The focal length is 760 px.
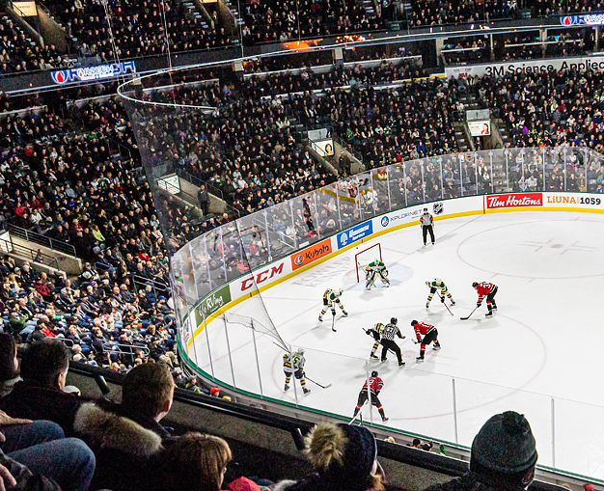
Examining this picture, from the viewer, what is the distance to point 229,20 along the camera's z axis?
31.6 metres

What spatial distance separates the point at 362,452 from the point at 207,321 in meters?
11.9

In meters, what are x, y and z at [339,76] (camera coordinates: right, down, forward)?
(1.53, -7.11, 32.62)

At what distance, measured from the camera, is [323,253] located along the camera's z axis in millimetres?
22794

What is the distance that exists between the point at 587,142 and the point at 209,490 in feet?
96.0

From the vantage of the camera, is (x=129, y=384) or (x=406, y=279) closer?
(x=129, y=384)

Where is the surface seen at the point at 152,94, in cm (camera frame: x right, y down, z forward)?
(-408, -414, 2069)

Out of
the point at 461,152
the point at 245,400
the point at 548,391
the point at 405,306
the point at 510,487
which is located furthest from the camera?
the point at 461,152

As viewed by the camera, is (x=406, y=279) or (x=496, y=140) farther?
(x=496, y=140)

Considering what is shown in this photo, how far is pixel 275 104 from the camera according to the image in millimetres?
27668

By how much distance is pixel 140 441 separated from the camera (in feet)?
9.38

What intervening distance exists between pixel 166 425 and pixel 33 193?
17566 mm

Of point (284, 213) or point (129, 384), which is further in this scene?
point (284, 213)

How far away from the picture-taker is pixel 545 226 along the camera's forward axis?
80.5 ft

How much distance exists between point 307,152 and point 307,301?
26.5 feet

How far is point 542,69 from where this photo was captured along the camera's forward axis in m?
32.8

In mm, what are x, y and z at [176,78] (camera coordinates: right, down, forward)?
(-3752, -4955, 22556)

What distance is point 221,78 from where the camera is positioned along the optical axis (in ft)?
87.3

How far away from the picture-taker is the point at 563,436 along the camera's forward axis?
7888mm

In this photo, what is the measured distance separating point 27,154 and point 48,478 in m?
22.1

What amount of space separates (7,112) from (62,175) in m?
5.16

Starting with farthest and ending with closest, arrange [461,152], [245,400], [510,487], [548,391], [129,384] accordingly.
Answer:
[461,152], [548,391], [245,400], [129,384], [510,487]

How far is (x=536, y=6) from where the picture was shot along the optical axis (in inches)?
1343
